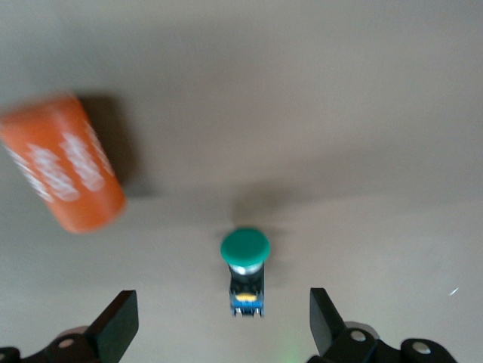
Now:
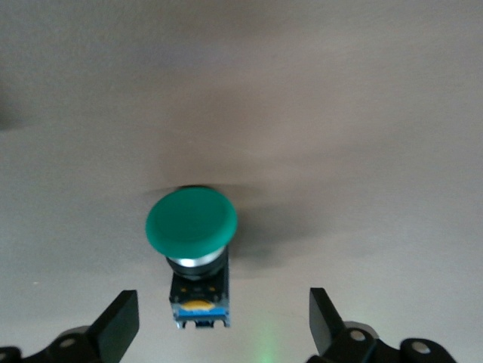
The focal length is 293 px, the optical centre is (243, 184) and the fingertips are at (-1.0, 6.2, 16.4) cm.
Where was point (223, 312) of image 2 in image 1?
[260, 305]
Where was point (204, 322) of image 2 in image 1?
[248, 311]
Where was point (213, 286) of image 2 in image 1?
[255, 286]
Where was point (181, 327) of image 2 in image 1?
[233, 315]
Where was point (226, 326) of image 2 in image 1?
[261, 316]
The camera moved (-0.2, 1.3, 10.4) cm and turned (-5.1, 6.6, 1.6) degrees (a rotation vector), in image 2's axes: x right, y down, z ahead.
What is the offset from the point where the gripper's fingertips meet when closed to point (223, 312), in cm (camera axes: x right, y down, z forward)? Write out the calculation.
Same point in image 1: (260, 305)
Lens distortion: small
With the camera's turn undone = (260, 305) rotated by (5.1, -6.6, -1.6) degrees = (229, 275)
Shift in y = 275 - 312 = -37 px
Pixels from centre = 275 - 184 = 91 px
Depth = (focal length * move down - pixels from centre * move ahead) / shift = (293 * 1.3 - 91 * 10.4) / (-37) = (380.9 - 946.4) / (-37) = -565.5 / (-37) = 15.3 cm
Right of the camera = (x - centre x) * depth / focal length = (223 - 243) * 15.3 / 293 = -1.0 cm
Down from the camera = (y - centre y) * depth / focal length = (312 - 184) * 15.3 / 293 = 6.7 cm
Offset = (right, down, depth) - fingertips = (-1.0, 6.7, 15.3) - (-1.0, 6.2, 16.4) = (0.0, 0.5, -1.1) cm
Between the fingers? yes
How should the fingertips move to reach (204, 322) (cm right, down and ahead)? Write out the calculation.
Same point in image 1: (248, 311)
Lens distortion: small
With the camera's turn undone = (248, 311) rotated by (5.1, -6.6, -1.6) degrees = (218, 282)
Shift in y = 282 - 322 = -40 px
Pixels from centre = 282 - 184 = 98 px
Depth = (focal length * move down - pixels from centre * move ahead) / shift = (293 * 1.3 - 98 * 10.4) / (-40) = (380.9 - 1019.2) / (-40) = -638.3 / (-40) = 16.0 cm
Right of the camera = (x - centre x) * depth / focal length = (204 - 243) * 16.0 / 293 = -2.1 cm
Down from the camera = (y - centre y) * depth / focal length = (322 - 184) * 16.0 / 293 = 7.5 cm
Offset = (right, down, depth) - fingertips = (-2.1, 7.5, 16.0) - (-1.0, 6.2, 16.4) = (-1.1, 1.3, -0.4) cm
Between the fingers? maybe
